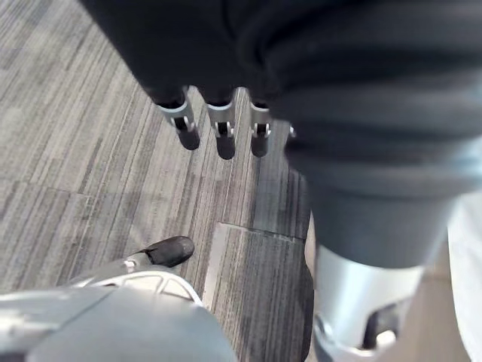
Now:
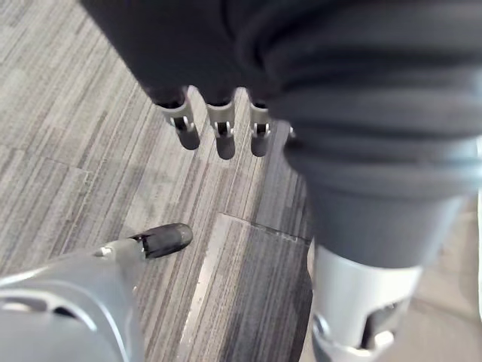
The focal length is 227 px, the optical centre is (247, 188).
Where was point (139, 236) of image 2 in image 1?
[143, 251]
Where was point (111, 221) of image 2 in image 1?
[115, 240]
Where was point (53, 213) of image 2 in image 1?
[58, 239]
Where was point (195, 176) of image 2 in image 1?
[191, 190]
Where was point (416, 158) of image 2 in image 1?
on the gripper
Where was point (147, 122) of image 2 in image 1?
[140, 145]
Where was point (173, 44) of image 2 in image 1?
on the gripper
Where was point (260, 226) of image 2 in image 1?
[258, 231]
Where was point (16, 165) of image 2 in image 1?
[20, 197]
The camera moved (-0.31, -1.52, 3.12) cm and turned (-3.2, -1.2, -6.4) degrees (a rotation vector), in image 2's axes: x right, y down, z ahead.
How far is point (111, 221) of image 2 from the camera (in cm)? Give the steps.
Same point in image 1: (115, 240)
Lens distortion: small
Corrected for the turn = (115, 240) rotated by (3.2, 1.2, 6.4) degrees = (118, 212)
Parallax in y = 212 − 221 = -9 px, too small to triangulate
Estimated depth ≈ 49.0 cm
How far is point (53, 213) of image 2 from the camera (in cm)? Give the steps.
Same point in image 1: (58, 239)
Lens distortion: small
Corrected for the turn = (58, 239) rotated by (3.2, 1.2, 6.4) degrees = (64, 205)
Parallax in x = 64 − 53 = 11 px
Pixels from centre = 64 − 247 = -183 px
Depth = (focal length × move right − pixels from centre × move ahead) / parallax = (227 × (-0.31) − (-183) × 3.12) / 11 = (-70.37 − (-570.96)) / 11 = 500.59 / 11 = 45.5 cm
